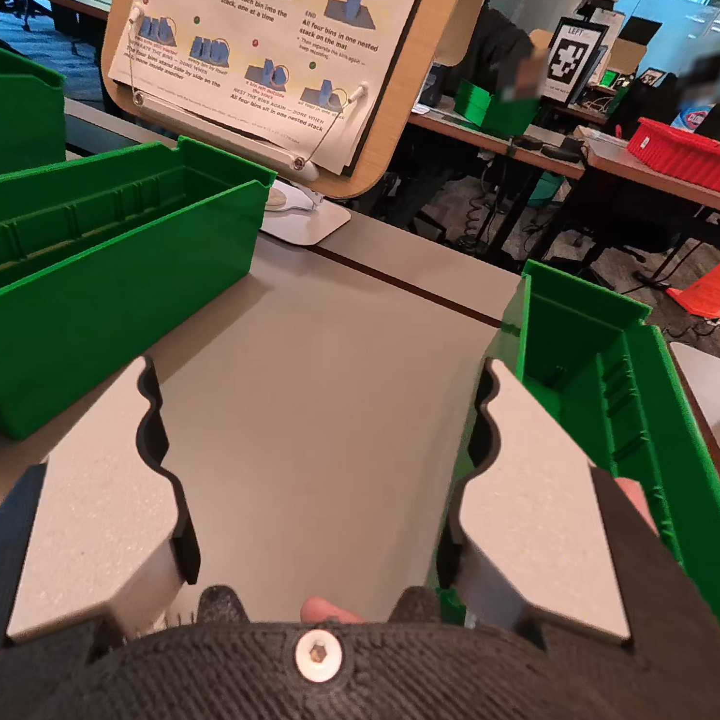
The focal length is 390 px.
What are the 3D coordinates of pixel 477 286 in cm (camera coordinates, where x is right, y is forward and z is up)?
(15.1, 55.0, 9.6)

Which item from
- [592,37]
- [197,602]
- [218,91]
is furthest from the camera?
[592,37]

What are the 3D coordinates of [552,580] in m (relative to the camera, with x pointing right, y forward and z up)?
(0.030, 0.064, -0.035)

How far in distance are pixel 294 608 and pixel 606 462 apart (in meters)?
0.224

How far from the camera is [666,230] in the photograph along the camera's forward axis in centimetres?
196.2

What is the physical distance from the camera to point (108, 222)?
0.308 m

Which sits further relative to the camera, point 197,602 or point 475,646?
point 197,602

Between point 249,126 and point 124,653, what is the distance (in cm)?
44.8

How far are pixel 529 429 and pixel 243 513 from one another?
18.1 cm

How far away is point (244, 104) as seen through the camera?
15.69 inches

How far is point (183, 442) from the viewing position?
0.794ft

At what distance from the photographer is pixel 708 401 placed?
0.496 metres

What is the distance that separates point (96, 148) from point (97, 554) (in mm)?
670

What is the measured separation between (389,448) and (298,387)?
0.283 feet

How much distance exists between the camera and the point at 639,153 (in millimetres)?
1600

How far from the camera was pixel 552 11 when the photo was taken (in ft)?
16.629

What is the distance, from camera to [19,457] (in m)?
0.201

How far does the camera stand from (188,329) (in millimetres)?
322

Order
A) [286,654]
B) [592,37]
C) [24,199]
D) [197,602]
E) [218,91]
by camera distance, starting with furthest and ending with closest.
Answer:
1. [592,37]
2. [218,91]
3. [24,199]
4. [197,602]
5. [286,654]

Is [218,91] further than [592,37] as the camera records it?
No

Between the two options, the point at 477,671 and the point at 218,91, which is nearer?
the point at 477,671

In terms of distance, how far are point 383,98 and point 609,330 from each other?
298 mm

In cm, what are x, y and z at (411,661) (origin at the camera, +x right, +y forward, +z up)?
(0.6, 4.8, -3.8)
